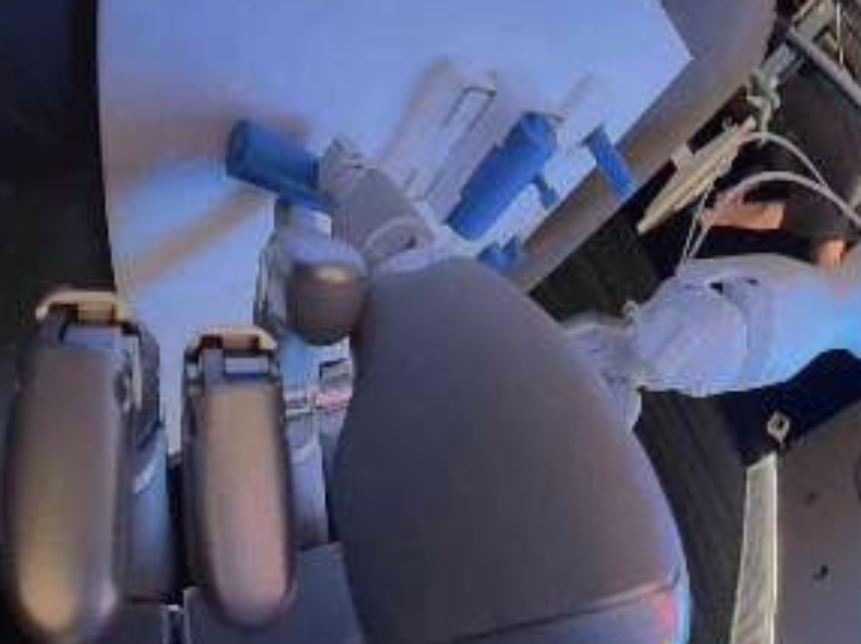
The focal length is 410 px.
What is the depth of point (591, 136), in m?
0.255
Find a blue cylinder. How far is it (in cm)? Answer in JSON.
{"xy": [528, 148], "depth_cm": 16.5}
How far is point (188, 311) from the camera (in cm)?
17.1
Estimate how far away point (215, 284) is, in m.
0.167
